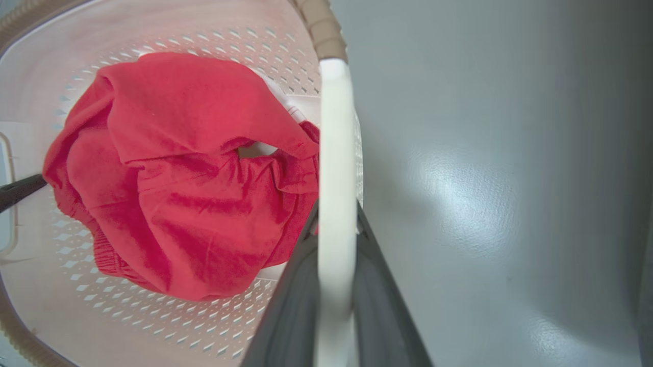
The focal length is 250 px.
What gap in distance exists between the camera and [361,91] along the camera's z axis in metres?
0.286

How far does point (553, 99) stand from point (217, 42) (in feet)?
0.982

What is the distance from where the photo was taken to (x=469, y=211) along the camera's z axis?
25.7 centimetres

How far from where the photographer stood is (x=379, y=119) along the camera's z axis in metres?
0.281

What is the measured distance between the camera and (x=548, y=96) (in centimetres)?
23.2

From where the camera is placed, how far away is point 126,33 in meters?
0.171

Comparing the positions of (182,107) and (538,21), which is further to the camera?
(538,21)

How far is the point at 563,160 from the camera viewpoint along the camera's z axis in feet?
0.750

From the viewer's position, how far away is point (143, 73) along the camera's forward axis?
15.7 cm

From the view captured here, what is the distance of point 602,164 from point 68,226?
1.604 feet

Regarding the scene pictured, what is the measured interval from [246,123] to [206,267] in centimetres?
10.7

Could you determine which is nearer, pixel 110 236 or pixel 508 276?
pixel 110 236

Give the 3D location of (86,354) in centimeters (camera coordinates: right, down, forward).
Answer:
(-18.4, 13.2, 17.9)

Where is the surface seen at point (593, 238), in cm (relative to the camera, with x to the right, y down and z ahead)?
(24.6, 5.3, 22.1)

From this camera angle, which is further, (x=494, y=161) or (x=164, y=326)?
(x=494, y=161)

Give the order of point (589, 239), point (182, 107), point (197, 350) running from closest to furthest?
point (182, 107), point (197, 350), point (589, 239)

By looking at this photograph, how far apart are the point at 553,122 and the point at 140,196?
356mm

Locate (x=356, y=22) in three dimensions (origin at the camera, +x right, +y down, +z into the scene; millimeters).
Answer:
(35, -184, 286)

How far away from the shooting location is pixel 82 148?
0.551ft

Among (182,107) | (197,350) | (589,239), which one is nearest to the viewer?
(182,107)

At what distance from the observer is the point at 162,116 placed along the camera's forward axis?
159mm

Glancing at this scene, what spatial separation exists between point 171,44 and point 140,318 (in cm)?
22.5

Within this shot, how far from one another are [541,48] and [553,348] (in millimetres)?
294
